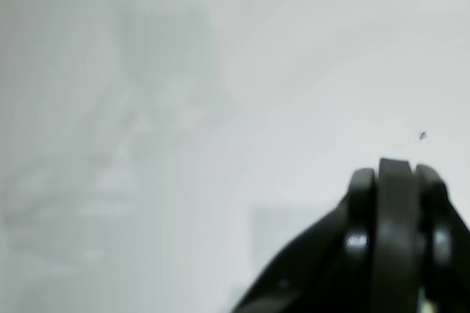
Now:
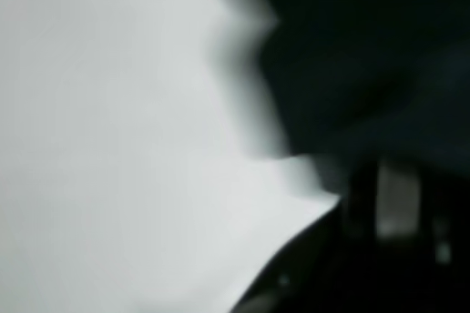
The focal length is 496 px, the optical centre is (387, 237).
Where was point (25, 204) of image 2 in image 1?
out of view
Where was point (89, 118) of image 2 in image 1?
out of view
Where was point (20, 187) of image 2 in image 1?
out of view
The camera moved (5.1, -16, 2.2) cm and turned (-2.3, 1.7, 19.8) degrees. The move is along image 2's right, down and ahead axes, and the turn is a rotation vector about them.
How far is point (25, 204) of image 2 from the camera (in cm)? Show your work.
Same point in image 1: out of view, so can't triangulate
Estimated depth ~ 23.1 cm
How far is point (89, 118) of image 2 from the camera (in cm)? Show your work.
Same point in image 1: out of view, so can't triangulate
Estimated depth ~ 23.9 cm
